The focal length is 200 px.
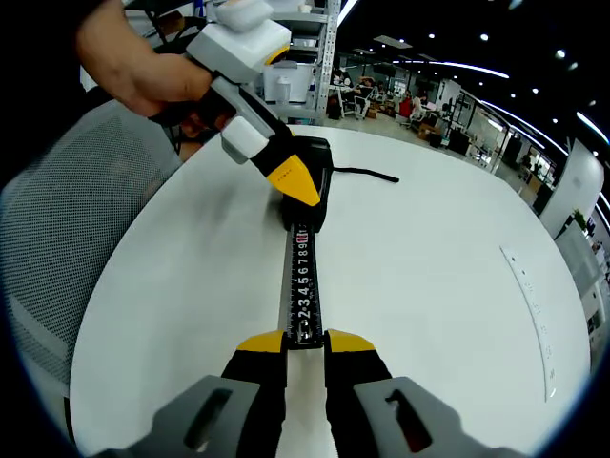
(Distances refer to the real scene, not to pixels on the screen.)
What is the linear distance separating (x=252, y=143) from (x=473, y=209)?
403 mm

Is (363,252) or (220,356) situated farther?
(363,252)

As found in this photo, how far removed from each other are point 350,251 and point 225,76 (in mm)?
193

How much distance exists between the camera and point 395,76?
12.059 feet

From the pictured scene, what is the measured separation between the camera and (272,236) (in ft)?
0.66

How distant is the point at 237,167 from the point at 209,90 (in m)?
0.20

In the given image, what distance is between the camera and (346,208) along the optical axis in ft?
0.81

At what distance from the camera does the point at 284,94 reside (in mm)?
868

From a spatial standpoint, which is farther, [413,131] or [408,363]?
[413,131]

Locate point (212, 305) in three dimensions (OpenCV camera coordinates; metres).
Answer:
(-0.078, 0.056, 0.142)

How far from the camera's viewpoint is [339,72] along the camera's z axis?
3140 mm

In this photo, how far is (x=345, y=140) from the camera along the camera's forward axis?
1.436 feet

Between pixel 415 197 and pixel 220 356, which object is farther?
pixel 415 197

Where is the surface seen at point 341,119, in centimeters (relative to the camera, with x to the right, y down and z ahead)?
(63.2, -222.6, 339.4)

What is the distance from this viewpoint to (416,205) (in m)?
0.27

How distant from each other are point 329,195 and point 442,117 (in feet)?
16.38

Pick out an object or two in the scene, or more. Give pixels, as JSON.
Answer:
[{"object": "metal shelf rack", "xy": [327, 52]}]

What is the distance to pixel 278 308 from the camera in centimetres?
14.9
